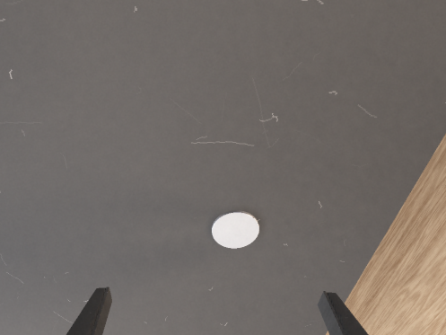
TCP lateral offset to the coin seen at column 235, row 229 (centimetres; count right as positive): +1.3
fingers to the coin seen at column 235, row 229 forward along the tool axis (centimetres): 4.2
